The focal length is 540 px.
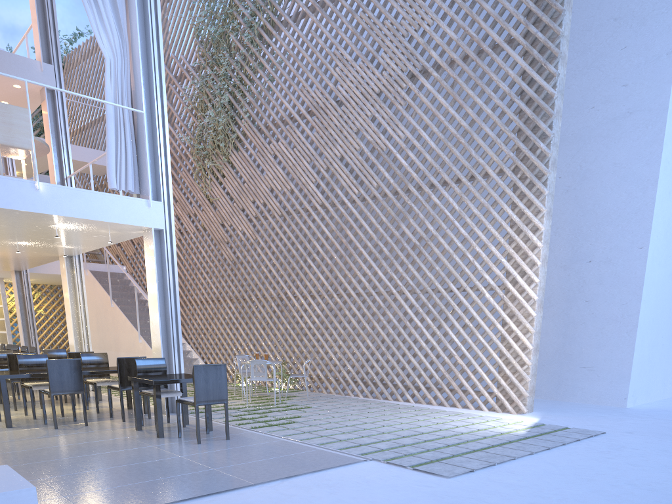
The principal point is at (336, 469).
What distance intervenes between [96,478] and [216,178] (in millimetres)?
4745

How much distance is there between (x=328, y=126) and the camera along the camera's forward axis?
460 centimetres

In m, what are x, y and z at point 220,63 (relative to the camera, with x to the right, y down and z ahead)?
(-1.13, -3.96, 5.28)

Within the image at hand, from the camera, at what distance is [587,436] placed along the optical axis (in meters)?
3.11

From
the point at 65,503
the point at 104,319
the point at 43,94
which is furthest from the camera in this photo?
the point at 104,319

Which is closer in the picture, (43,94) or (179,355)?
(179,355)

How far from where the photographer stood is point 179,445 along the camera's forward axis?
9.23 ft

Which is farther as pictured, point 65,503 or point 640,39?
point 640,39

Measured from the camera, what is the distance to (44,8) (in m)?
4.44

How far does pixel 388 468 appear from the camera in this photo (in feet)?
7.96

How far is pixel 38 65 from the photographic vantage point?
4455mm

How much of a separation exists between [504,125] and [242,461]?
3.02 meters

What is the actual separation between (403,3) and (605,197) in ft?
6.84

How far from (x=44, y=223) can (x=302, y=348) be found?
8.02 feet

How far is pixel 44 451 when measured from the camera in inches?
105

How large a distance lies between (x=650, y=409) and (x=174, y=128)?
18.8 feet

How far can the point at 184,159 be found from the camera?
5956 millimetres

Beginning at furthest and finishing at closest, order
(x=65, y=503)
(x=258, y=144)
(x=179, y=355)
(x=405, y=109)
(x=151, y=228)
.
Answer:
(x=258, y=144) → (x=405, y=109) → (x=179, y=355) → (x=151, y=228) → (x=65, y=503)

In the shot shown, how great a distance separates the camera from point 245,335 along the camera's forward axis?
5823mm

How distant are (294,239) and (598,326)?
9.23ft

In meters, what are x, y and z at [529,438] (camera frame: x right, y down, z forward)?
(1.09, -0.17, 3.05)

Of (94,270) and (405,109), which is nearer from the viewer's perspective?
(405,109)

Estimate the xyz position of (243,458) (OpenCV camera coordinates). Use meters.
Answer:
(-0.44, -0.05, 2.55)
